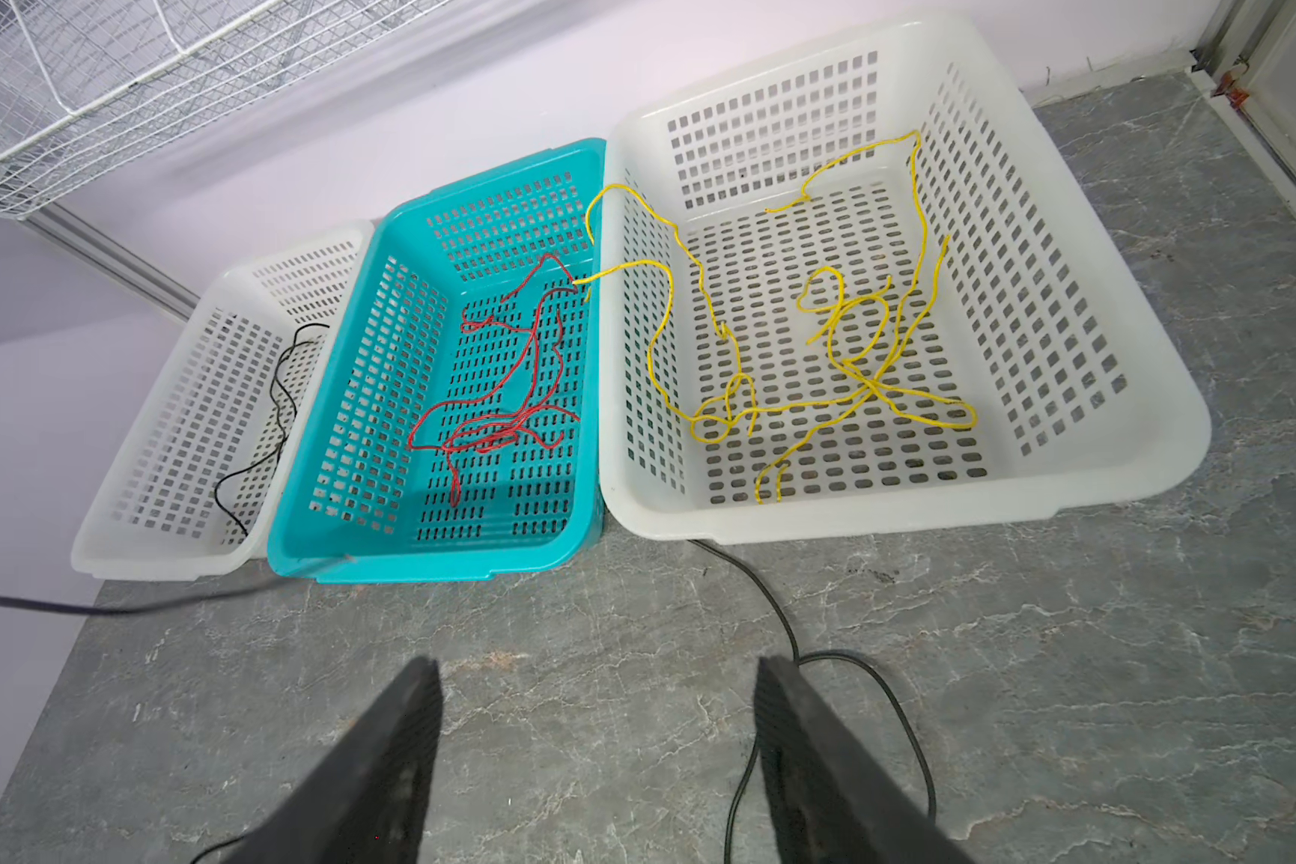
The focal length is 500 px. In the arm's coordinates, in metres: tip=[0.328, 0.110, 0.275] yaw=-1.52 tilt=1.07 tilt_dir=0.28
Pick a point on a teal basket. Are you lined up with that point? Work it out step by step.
Teal basket: at (371, 522)
Where the gripper would land, going straight down: (761, 715)
Gap right in the picture ≈ -0.297 m
Gap up in the picture ≈ 0.137 m
Picture right, in the arm's axes = (cos(yaw), sin(yaw)) = (cos(-1.52), sin(-1.52)) = (0.051, -0.999)
Picture up, in the arm's axes = (-sin(yaw), cos(yaw)) = (0.999, 0.051)
Move = gap right × picture right + gap up × picture up = -0.297 × (0.051, -0.999) + 0.137 × (0.999, 0.051) = (0.122, 0.304) m
Goal = tip + move = (0.328, 0.110) + (0.122, 0.304) = (0.450, 0.414) m
Length of the move = √(0.122² + 0.304²) = 0.328 m
Lined up (within 0.02 m)? 0.328 ≥ 0.02, so no
